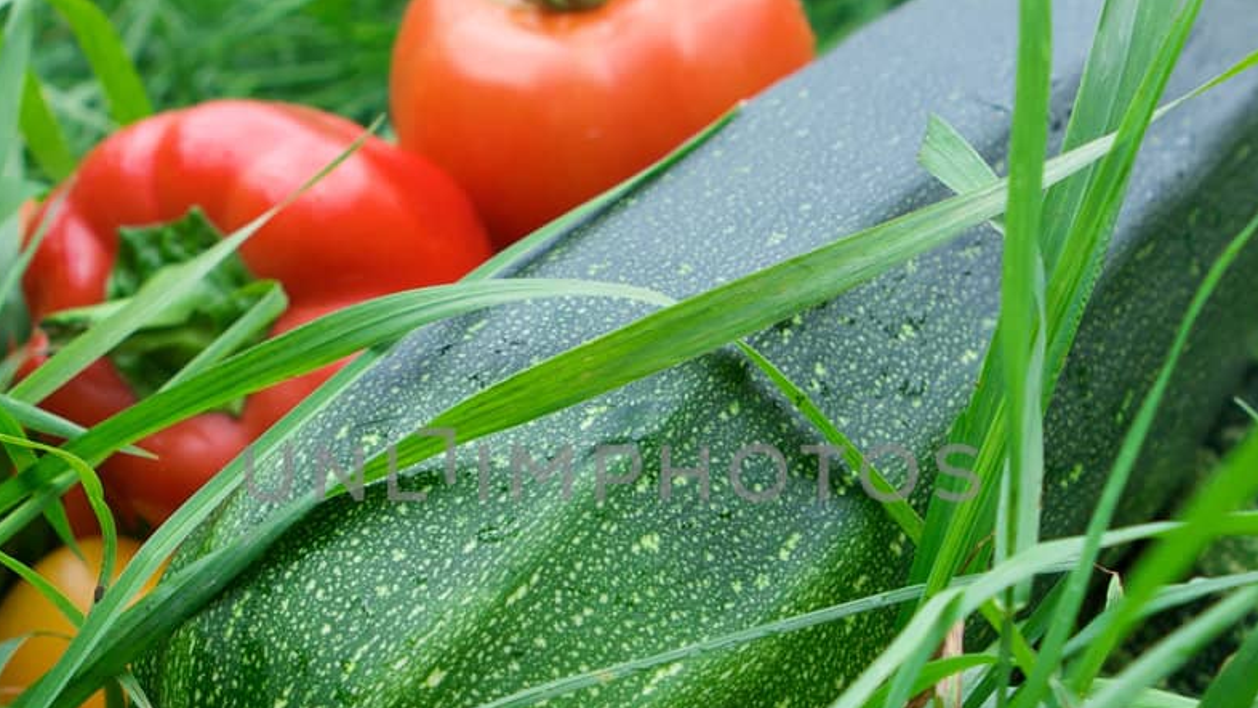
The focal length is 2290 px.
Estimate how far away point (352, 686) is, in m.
0.303
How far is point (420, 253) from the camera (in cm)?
39.4
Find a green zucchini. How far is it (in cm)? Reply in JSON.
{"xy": [695, 543], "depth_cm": 31.5}
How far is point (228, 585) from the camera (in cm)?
31.5
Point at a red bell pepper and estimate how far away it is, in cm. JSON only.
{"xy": [277, 263], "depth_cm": 38.8}
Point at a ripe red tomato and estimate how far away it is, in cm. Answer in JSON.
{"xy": [588, 66], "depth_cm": 41.3}
